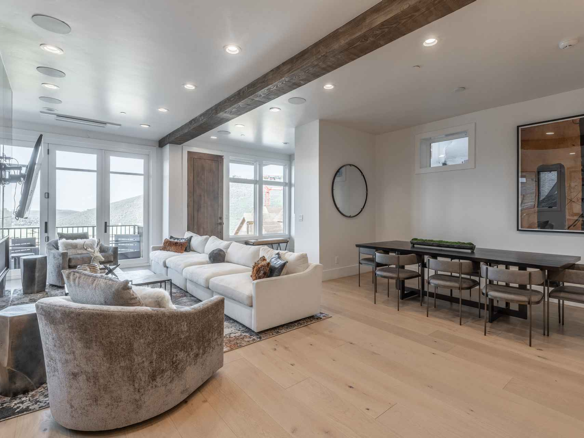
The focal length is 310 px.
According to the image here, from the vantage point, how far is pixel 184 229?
23.9 ft

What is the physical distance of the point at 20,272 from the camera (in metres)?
5.98

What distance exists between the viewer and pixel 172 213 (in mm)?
7119

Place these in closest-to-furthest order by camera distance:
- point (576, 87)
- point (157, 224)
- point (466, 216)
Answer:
point (576, 87), point (466, 216), point (157, 224)

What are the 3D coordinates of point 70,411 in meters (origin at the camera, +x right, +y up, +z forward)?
(-1.22, -1.06, 1.78)

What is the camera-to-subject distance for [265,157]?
869cm

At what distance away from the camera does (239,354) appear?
2747 mm

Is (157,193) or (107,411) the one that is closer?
(107,411)

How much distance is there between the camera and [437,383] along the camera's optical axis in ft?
7.21

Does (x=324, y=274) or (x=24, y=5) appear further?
(x=324, y=274)

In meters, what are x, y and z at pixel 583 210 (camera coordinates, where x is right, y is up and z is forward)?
(3.79, 0.11, 3.87)

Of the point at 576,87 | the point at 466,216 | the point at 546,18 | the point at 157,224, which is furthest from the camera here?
the point at 157,224

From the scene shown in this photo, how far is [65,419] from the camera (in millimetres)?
1797

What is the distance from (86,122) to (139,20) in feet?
12.8

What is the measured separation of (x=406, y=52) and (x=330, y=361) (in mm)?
3034

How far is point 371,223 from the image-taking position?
6.42m

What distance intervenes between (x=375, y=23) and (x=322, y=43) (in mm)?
627

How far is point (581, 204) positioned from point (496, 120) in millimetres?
1661

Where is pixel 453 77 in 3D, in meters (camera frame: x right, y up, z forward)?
(1.95, 1.70, 3.66)

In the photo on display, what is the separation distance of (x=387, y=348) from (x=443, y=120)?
4.25 metres

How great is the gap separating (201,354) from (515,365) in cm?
244

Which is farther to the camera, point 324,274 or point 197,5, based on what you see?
point 324,274

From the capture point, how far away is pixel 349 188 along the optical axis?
19.5 ft
